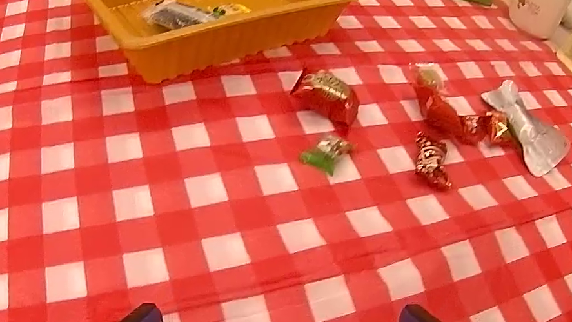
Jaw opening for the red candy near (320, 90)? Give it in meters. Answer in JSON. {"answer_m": 0.034}
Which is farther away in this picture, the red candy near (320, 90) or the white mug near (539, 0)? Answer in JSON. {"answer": "white mug"}
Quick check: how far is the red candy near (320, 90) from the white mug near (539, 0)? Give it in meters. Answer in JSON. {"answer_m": 0.415}
